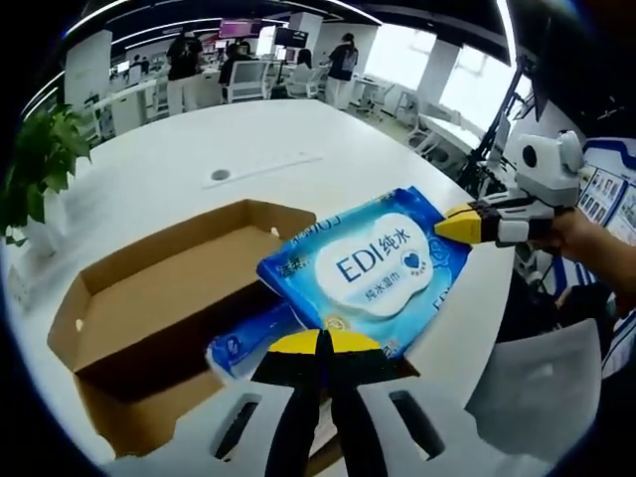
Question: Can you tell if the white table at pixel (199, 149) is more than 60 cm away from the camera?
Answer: no

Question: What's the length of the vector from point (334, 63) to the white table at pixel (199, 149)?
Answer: approx. 349.3 cm

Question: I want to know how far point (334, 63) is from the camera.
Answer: approx. 263.3 cm

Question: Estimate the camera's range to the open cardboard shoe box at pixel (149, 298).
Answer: approx. 15.3 cm

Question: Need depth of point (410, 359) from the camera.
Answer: approx. 22.9 cm

